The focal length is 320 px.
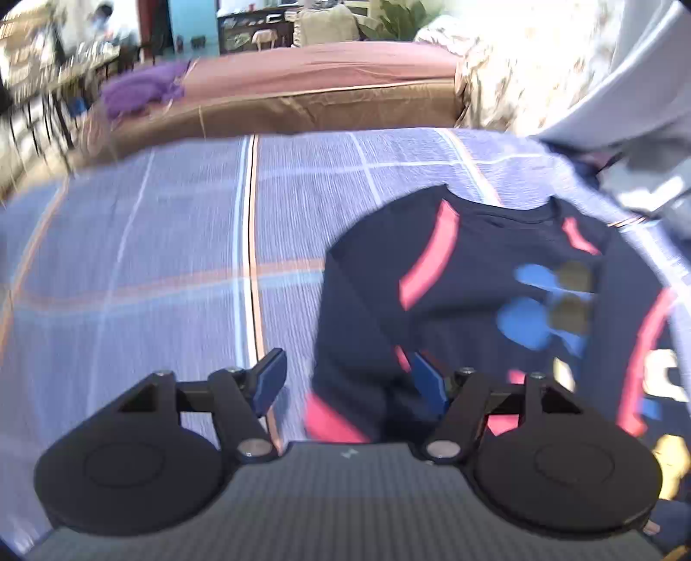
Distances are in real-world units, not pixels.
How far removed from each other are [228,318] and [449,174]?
32.8cm

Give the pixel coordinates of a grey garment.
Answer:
[639, 112]

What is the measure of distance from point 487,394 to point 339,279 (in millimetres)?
201

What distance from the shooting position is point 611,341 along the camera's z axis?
0.771 ft

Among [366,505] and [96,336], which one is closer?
[366,505]

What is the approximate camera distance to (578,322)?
25.5cm

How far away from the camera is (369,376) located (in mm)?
213

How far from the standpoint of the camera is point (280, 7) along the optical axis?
9.648ft

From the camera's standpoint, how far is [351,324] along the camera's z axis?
0.790 ft

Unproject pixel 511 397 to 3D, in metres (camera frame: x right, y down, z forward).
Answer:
(0.048, 0.035, 0.082)

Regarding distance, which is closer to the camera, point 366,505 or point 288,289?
point 366,505

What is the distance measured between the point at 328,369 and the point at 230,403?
0.146 metres

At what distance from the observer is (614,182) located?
1.323ft

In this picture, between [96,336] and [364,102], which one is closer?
[96,336]

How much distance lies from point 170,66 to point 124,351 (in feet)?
3.415

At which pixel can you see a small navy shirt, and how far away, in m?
(488, 302), 0.267 m

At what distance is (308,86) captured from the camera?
72.4 centimetres

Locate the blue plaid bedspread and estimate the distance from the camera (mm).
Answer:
(151, 268), 286 mm

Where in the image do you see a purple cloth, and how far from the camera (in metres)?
(138, 89), 0.596 metres

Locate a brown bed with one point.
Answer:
[311, 95]

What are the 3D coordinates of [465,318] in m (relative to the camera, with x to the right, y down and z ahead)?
(0.100, 0.034, 0.264)

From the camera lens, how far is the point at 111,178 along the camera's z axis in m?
0.360
